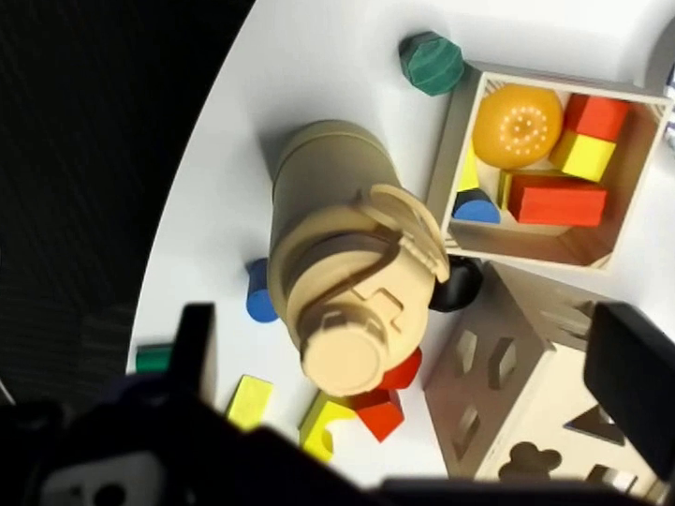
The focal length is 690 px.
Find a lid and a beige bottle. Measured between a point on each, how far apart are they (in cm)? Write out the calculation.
Lid: at (345, 351), depth ≈ 31.0 cm
Beige bottle: at (359, 258), depth ≈ 32.4 cm
Gap in the image plane ≈ 4.3 cm
Depth gap = 32.4 - 31.0 = 1.4 cm
Straight-line distance = √(gap in the image plane² + depth gap²) = √(4.3² + 1.4²) = 4.5 cm
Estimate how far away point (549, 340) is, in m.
0.459
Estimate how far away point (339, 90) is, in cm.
52.8
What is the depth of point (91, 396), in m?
1.609
